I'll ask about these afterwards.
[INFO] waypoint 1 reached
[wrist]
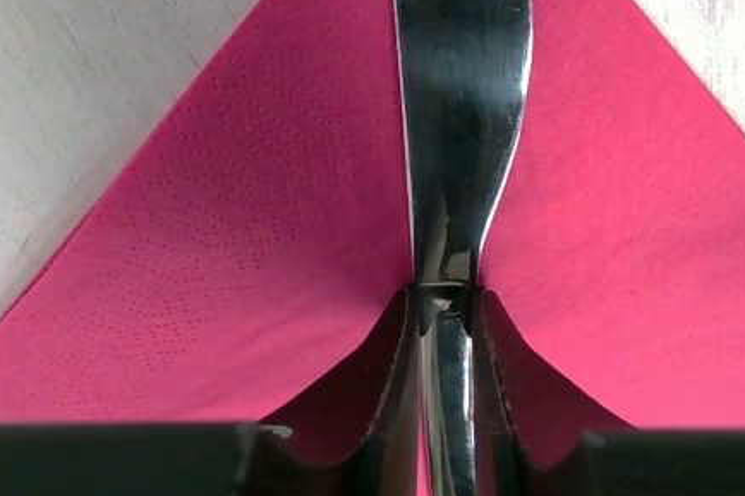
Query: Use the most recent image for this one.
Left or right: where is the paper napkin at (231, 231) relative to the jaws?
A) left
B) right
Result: A
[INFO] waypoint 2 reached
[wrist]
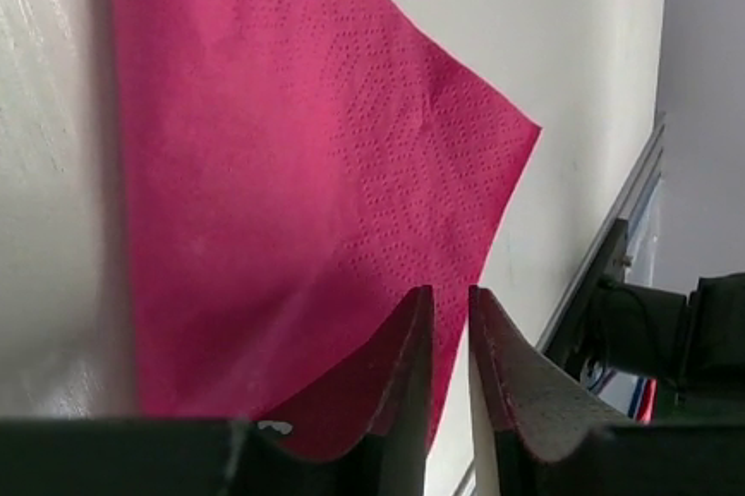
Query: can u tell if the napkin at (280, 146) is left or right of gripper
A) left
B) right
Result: A
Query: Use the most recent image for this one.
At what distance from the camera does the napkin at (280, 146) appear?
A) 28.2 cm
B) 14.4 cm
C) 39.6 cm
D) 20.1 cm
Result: B
